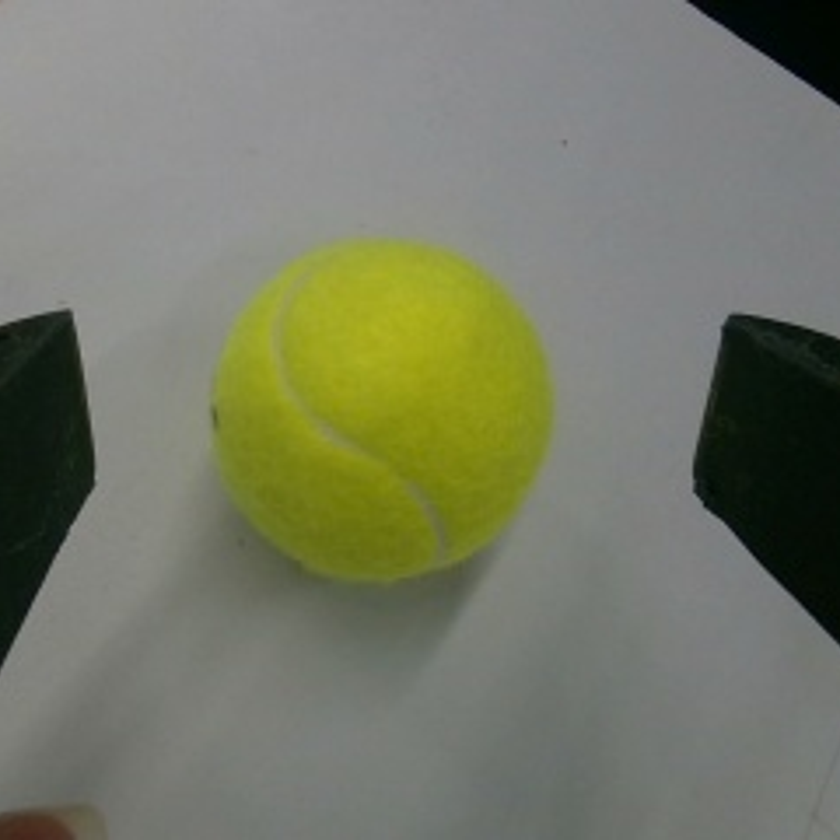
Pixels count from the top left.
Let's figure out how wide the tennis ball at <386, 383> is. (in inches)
2.4 inches

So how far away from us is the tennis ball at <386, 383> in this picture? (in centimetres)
12.3 centimetres

